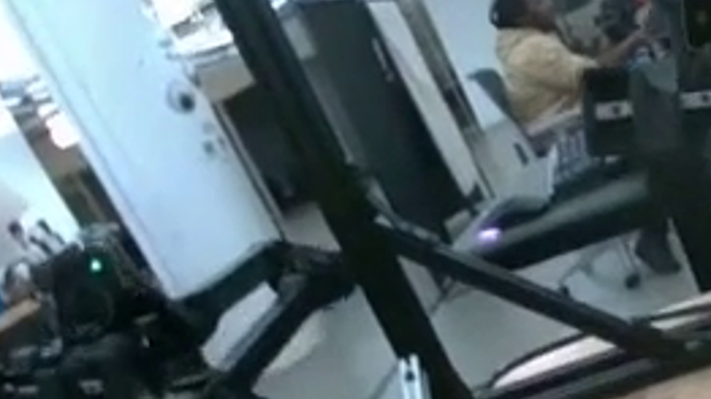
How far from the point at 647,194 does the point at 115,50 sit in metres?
3.50

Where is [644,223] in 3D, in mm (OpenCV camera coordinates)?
(416, 32, 1231)

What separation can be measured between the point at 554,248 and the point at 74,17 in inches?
135.37

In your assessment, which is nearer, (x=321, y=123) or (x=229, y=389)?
(x=321, y=123)

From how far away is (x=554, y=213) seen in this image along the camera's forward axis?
1306mm

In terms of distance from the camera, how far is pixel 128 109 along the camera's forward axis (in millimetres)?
4311

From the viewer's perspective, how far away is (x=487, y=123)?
196.14 inches

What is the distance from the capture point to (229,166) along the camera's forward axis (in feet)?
14.81

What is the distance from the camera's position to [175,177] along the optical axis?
434.8 centimetres

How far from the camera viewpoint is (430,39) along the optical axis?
16.375ft

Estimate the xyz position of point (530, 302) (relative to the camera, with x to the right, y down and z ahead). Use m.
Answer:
(0.160, 0.093, 0.791)

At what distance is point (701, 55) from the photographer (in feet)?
1.88

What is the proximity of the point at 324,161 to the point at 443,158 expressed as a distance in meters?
4.23

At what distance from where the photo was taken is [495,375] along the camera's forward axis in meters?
0.93

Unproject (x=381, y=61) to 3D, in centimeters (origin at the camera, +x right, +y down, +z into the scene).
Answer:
(16.0, -72.9, 488.7)

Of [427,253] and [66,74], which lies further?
[66,74]

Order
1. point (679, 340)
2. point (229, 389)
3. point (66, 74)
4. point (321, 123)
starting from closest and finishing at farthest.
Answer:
1. point (679, 340)
2. point (321, 123)
3. point (229, 389)
4. point (66, 74)

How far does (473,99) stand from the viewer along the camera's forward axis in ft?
16.36

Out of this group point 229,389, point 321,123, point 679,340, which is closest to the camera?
point 679,340

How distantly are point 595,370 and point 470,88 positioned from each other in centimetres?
423.9

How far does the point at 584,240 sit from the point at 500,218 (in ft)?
0.51

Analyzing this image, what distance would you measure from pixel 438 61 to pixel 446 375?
4.28 m
